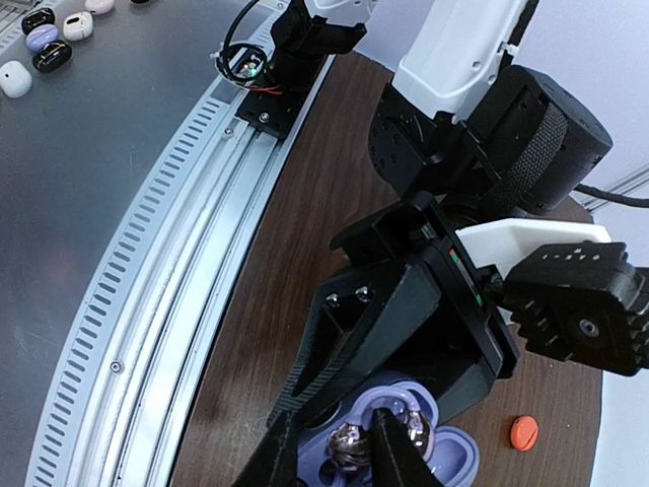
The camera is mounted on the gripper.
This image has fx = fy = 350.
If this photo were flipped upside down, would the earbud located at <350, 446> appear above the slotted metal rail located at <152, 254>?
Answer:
Yes.
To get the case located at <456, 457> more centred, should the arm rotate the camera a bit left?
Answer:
No.
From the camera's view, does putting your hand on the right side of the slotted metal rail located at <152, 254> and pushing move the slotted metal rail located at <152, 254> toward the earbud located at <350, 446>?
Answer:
No.
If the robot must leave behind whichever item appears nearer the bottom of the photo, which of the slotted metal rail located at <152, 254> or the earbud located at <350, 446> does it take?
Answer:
The slotted metal rail.
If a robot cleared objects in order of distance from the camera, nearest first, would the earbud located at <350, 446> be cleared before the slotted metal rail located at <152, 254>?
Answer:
Yes.
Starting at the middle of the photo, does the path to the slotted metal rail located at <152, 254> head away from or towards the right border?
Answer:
Away from.
